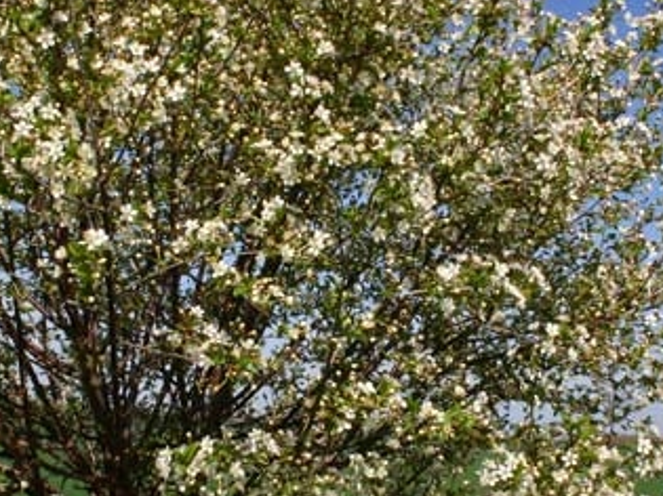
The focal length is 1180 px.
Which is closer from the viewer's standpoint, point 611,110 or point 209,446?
point 209,446

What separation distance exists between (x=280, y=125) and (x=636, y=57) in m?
3.83

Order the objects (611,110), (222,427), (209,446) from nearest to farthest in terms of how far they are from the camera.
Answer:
(209,446)
(222,427)
(611,110)

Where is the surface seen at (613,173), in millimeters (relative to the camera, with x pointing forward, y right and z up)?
(10391, 2475, 657)

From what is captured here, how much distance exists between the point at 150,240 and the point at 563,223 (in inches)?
141

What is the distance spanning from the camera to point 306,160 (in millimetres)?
9024

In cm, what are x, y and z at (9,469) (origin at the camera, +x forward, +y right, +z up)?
(974, -267, -184)

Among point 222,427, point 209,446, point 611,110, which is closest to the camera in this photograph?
point 209,446

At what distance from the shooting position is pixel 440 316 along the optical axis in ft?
31.5

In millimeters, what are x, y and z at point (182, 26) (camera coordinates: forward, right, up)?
(9007, -1142, 1698)

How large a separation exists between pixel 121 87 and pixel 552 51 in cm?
437

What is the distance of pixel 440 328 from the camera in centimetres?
968

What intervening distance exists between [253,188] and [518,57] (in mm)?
2510

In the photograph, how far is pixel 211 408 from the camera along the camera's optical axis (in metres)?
9.70

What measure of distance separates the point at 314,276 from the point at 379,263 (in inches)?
25.7

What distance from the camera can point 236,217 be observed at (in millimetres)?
8954

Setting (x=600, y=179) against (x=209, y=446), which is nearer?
(x=209, y=446)

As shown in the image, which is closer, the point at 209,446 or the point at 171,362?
the point at 209,446

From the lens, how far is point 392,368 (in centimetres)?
943

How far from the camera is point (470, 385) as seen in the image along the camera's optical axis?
9.85 meters

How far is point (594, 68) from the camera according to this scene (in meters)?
10.7

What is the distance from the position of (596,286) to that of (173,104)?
3948 mm

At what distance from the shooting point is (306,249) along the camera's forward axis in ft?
27.5
